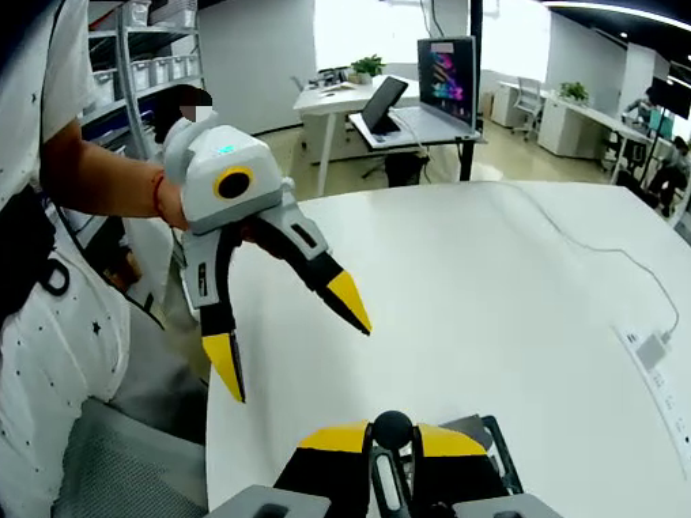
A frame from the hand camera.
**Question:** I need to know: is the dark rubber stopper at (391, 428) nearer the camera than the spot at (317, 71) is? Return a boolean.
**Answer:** True

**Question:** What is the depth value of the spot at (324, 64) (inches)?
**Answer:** I'd say 134.5 inches.

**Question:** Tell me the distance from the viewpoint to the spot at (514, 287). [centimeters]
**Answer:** Around 37.1 centimeters.

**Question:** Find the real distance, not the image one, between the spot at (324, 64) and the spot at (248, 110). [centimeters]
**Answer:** 126.6 centimeters or so.

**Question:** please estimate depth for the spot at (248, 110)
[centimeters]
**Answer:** Its depth is about 371.2 centimeters.

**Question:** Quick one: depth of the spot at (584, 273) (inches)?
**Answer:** 14.6 inches.

